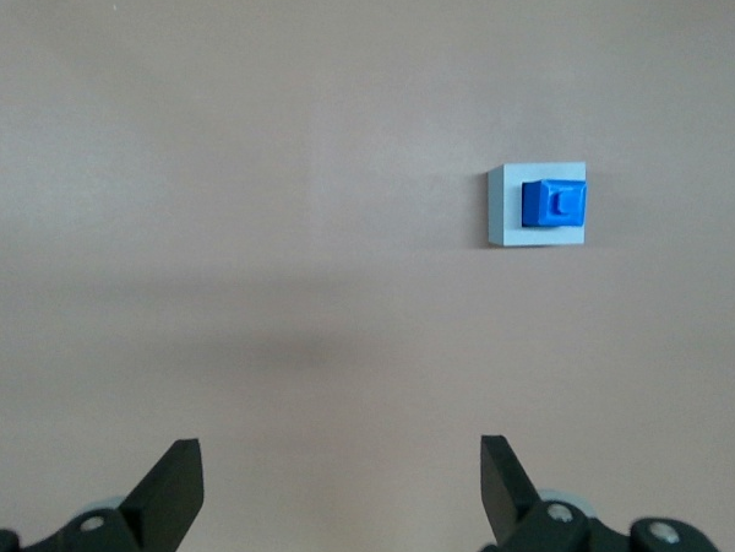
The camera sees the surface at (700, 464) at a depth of 63.1cm.
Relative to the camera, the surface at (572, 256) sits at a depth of 60.7cm.
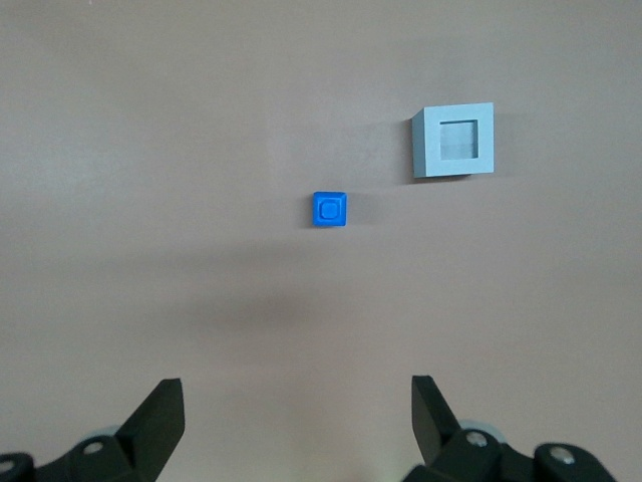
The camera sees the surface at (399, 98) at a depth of 57.8cm.
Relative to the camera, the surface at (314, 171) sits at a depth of 59.5cm.
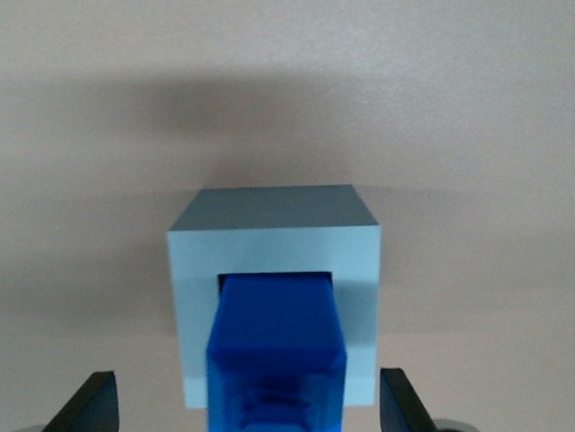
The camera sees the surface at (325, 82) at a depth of 25.2cm.
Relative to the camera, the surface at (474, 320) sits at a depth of 29.2cm.
